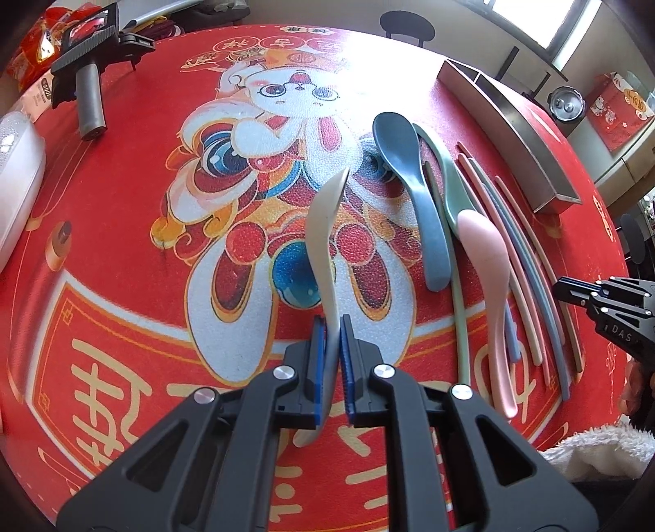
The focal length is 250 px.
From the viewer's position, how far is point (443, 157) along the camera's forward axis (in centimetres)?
17.5

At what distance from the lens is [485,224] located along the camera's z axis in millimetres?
145

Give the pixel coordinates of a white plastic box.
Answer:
(16, 172)

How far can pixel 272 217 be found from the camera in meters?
0.151

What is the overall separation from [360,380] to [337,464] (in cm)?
7.5

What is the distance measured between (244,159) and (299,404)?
6.42 inches

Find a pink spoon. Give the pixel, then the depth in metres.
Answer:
(489, 266), 0.133 metres

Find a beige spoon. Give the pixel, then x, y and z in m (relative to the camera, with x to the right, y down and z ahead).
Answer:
(323,228), at (-0.002, -0.016, 0.120)

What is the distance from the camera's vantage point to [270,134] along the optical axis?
18.1cm

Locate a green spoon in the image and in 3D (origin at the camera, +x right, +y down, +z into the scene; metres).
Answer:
[456, 194], at (0.098, -0.053, 0.170)

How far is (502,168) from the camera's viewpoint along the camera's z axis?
22.4 cm

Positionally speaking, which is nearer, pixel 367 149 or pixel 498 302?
pixel 498 302

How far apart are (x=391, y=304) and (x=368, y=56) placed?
37.2 centimetres

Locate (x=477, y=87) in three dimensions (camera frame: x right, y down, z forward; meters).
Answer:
(0.201, -0.234, 0.230)

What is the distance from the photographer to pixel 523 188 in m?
0.213

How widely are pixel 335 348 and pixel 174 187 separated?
0.151 metres

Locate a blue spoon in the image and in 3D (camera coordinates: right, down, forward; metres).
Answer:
(414, 180), at (0.062, -0.060, 0.167)

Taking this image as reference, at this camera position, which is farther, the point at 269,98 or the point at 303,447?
the point at 269,98

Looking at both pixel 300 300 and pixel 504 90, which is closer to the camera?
pixel 300 300

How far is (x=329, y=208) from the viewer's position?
0.399 feet

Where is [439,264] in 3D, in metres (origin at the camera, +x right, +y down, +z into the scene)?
(0.067, 0.001, 0.141)

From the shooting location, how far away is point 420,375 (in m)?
0.128
